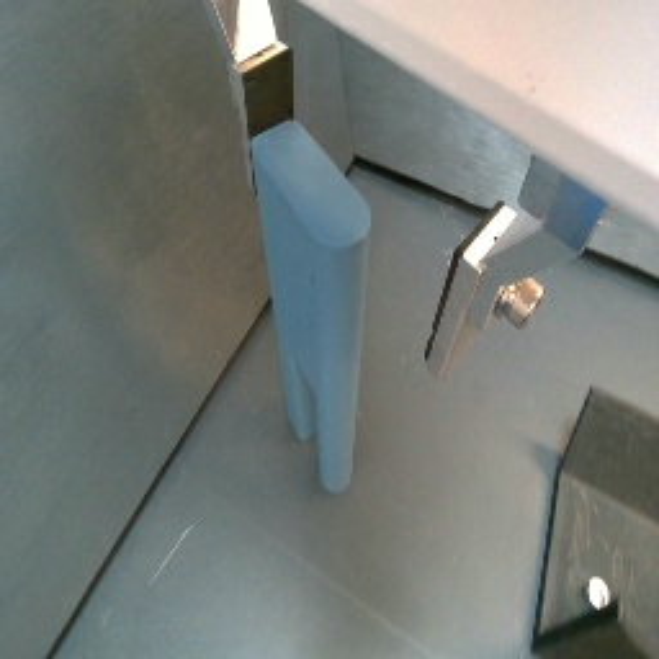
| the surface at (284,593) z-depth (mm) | 213 |
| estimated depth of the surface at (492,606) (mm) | 208 |
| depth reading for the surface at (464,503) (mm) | 232 |
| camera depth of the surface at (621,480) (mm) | 221 |
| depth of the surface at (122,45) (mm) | 241 |
